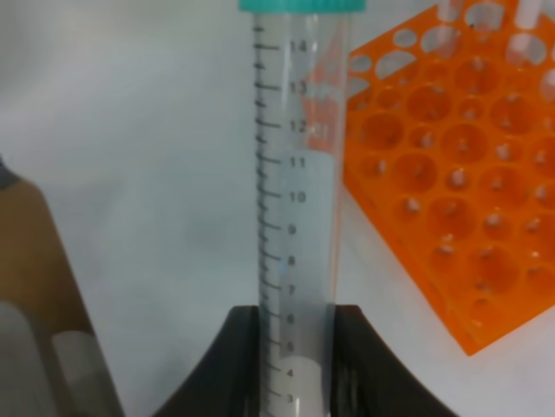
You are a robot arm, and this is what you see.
When you look at this photo, can you tell me which of the two, the tube at pixel column 294, row 192 or the rack at pixel column 460, row 174, is positioned farther away from the camera that took it?
Options: the rack | the tube
the rack

Figure out whether pixel column 301, row 364 or pixel column 121, row 247 is nearer the camera.
Options: pixel column 121, row 247 | pixel column 301, row 364
pixel column 301, row 364

Answer this for the image: pixel column 210, row 90 closer to the camera than pixel column 277, row 156?
Options: No | Yes
No

Are the camera and pixel column 406, row 120 separated by more than 10cm?
Options: Yes | No
Yes

How far away from the viewer does pixel column 217, row 45 sit?
Options: 48.2cm | 93.2cm | 24.9cm | 180.1cm
48.2cm

Guess how far pixel column 478, row 84 is from the lens.
Options: 34.4cm | 23.1cm | 15.5cm | 51.1cm
34.4cm

What's the length of the vector from the rack at pixel column 460, row 174 to the tube at pixel column 294, row 192?
Options: 102.9cm | 25.0cm | 50.7cm | 208.7cm
25.0cm

